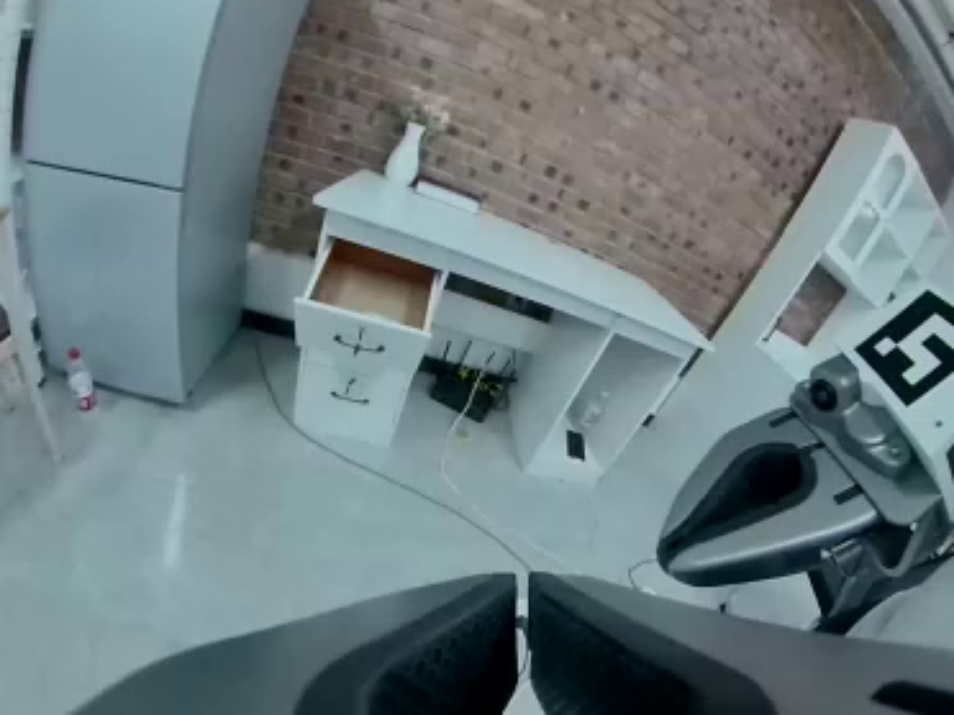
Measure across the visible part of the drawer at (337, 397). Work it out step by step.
True span ≈ 33.8 cm
Endpoints: (299, 390), (398, 410)
Span in pixels = √((398 - 299)² + (410 - 390)²) = 101 px
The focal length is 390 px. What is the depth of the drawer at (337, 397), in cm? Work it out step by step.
Depth = focal length × true span / span in pixels = 390 × 33.8 / 101 = 130.5 cm
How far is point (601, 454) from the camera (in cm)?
173.6
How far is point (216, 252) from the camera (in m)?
1.049
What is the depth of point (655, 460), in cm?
217.0
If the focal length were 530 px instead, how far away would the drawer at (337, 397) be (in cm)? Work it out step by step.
Depth = focal length × true span / span in pixels = 530 × 33.8 / 101 = 177.4 cm
